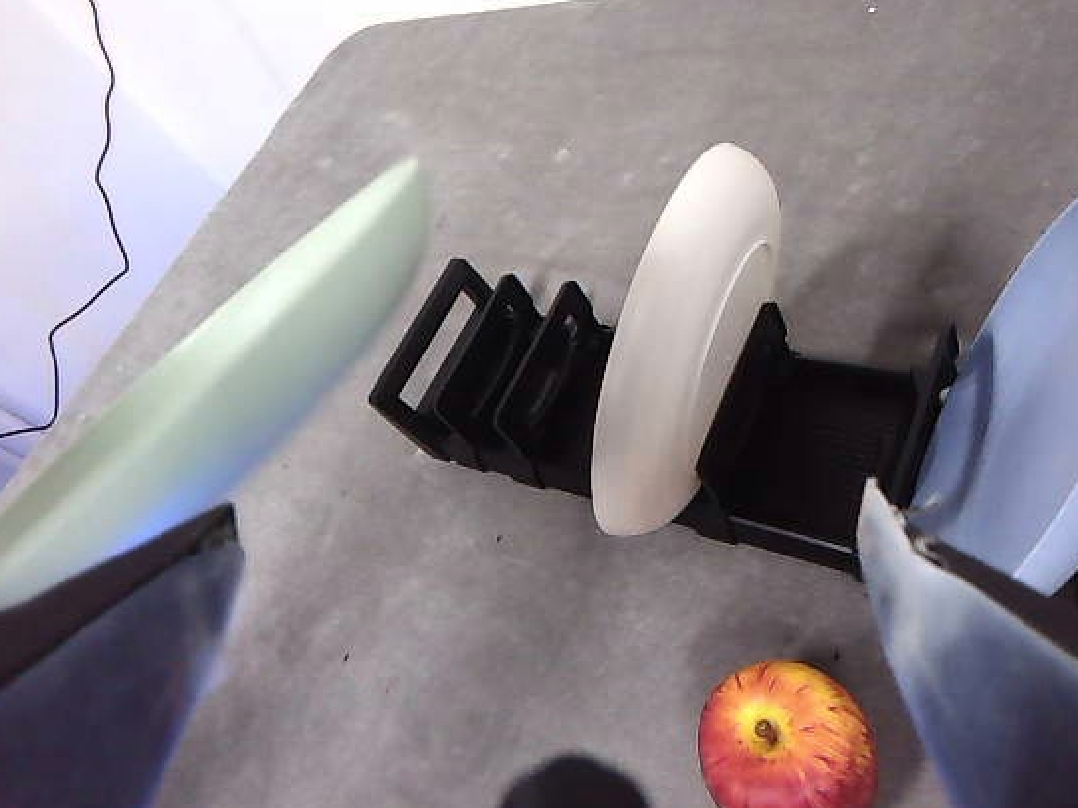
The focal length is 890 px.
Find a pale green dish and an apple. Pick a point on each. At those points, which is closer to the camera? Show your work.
Pale green dish: at (163, 454), depth ≈ 19.5 cm
Apple: at (789, 767), depth ≈ 36.2 cm
Comparison: 19.5 < 36.2
Closer: pale green dish
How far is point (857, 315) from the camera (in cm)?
53.6
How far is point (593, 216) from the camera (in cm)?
69.2
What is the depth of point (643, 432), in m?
0.365
